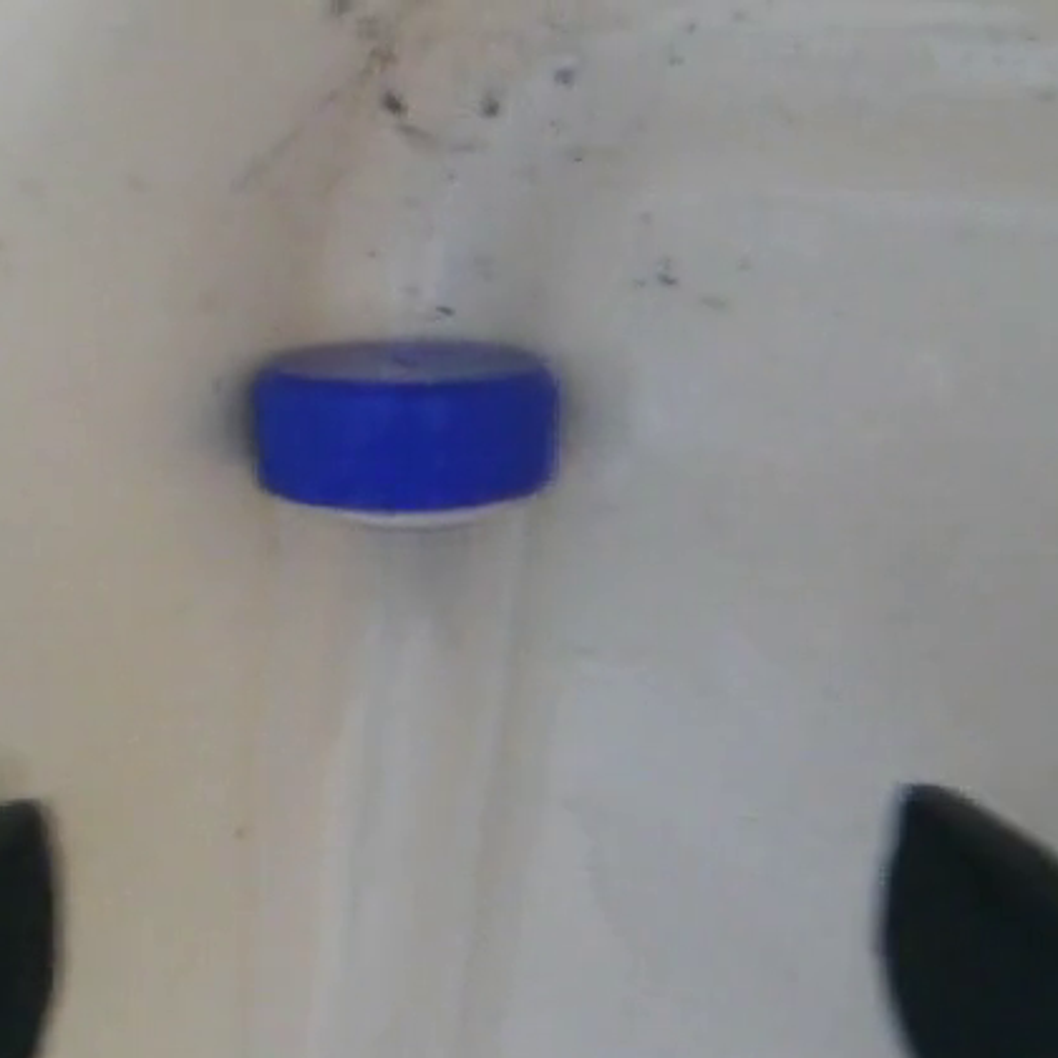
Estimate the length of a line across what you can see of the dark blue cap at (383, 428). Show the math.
Real size ≈ 3.3 cm
Opposite edges: (255, 428), (557, 428)
Size in the image = 557 - 255 = 302 px
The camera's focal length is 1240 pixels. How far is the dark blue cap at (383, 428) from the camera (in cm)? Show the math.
Depth = focal length * real size / size in the image = 1240 * 3.3 / 302 = 13.5 cm
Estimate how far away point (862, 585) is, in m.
0.137
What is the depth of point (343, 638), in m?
0.154
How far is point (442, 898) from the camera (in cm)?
16.7
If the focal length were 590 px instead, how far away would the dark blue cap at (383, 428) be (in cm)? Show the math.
Depth = focal length * real size / size in the image = 590 * 3.3 / 302 = 6.4 cm
